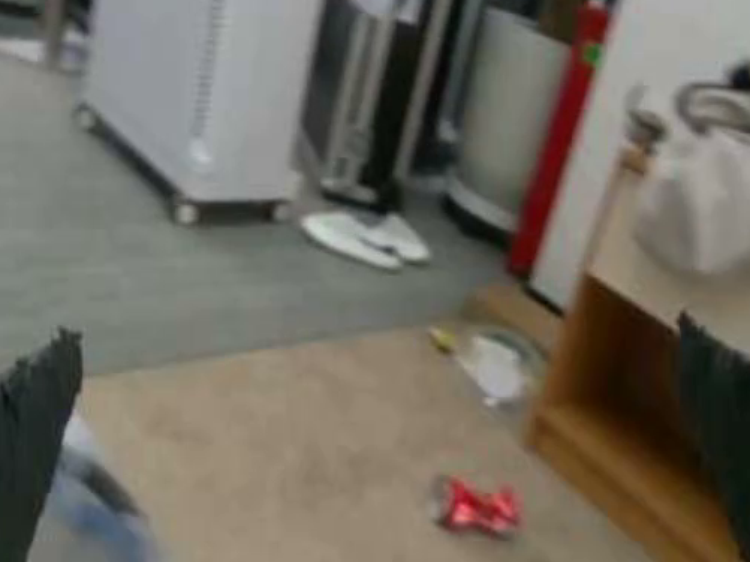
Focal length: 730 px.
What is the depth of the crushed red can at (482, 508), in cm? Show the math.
True size ≈ 13.7 cm
Opposite edges: (432, 499), (520, 516)
Size in the image = sqrt((520 - 432)^2 + (516 - 499)^2) = 90 px
Depth = focal length * true size / size in the image = 730 * 13.7 / 90 = 111.1 cm
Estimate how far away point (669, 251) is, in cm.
110.6
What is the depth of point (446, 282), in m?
1.908
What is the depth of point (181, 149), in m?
1.661
